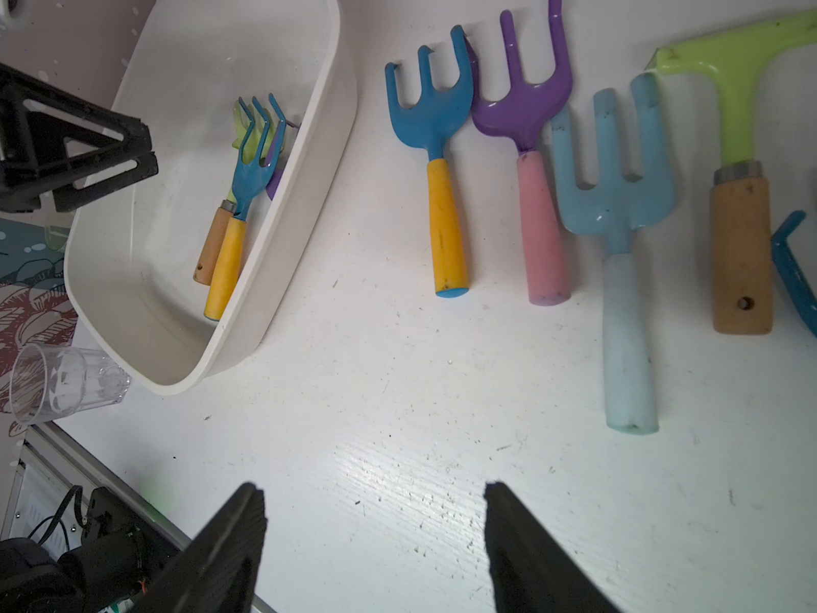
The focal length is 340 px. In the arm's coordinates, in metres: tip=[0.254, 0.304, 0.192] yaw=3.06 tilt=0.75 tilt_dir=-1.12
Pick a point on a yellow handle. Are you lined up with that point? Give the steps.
Yellow handle: at (444, 218)
Where the gripper would land if lowered straight down: (472, 417)
Gap right in the image ≈ -0.011 m
Gap up in the image ≈ 0.140 m
Image right, in the arm's axes = (cos(yaw), sin(yaw)) = (cos(3.06), sin(3.06)) = (-0.997, 0.082)
Image up, in the arm's axes = (-sin(yaw), cos(yaw)) = (-0.082, -0.997)
Move = gap right * image right + gap up * image up = -0.011 * (-0.997, 0.082) + 0.140 * (-0.082, -0.997) = (-0.001, -0.140) m
New position = tip + move = (0.254, 0.304) + (-0.001, -0.140) = (0.253, 0.164) m
Length of the move = sqrt((-0.001)^2 + (-0.140)^2) = 0.140 m
Lined up (within 0.02 m)? 0.140 >= 0.02, so no
